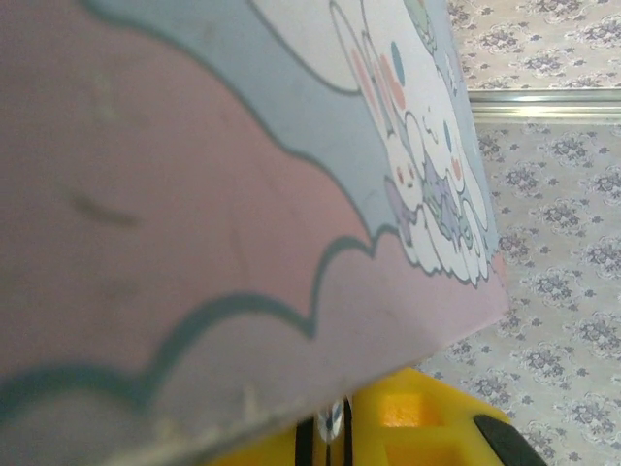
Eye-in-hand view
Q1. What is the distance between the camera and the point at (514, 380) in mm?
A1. about 577 mm

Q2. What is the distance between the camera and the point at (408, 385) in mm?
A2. about 71 mm

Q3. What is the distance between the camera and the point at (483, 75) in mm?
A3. about 633 mm

